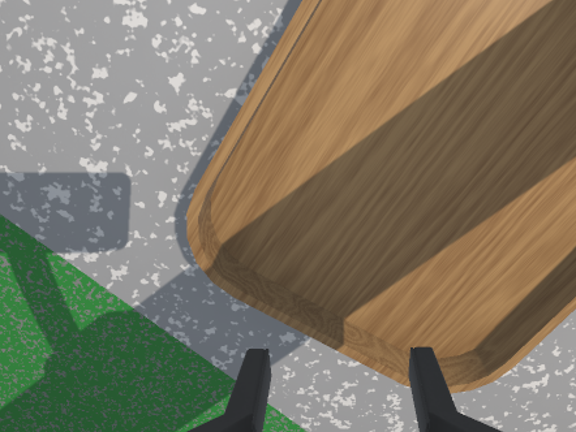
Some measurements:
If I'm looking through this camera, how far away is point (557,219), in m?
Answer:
Approx. 0.203 meters.
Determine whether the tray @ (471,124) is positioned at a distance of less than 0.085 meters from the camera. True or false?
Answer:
False.
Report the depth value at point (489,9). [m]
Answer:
Approx. 0.167 meters.
